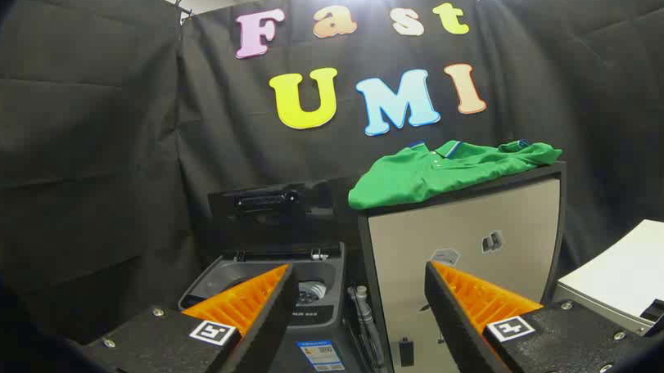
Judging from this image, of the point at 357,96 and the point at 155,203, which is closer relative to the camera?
the point at 155,203

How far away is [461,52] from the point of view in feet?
3.602

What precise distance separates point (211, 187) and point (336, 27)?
1097 mm

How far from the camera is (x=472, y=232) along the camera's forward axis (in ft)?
1.302

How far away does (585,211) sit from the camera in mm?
732

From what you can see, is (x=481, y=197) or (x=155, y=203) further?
(x=155, y=203)

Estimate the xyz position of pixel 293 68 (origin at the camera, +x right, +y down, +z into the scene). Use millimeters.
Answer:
(-203, -651, 1180)

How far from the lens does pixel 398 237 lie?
41.1 centimetres

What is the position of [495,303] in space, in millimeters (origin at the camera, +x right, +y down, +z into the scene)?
(67, 62, 90)

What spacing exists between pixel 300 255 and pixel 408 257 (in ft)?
1.342

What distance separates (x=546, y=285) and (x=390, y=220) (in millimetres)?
444

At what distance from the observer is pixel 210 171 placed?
44.15 inches

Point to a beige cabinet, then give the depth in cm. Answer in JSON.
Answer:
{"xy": [468, 263], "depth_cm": 41.1}

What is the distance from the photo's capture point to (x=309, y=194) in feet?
2.308

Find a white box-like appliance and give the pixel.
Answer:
(640,280)

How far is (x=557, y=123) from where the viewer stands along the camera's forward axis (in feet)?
2.689

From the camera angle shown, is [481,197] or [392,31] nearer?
[481,197]

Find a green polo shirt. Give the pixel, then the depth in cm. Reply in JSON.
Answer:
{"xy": [444, 171], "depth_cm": 44.2}

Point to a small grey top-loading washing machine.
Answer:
(291,308)

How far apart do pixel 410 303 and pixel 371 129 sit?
926mm

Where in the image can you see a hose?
(366, 321)

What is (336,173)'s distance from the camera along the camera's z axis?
1.207 m
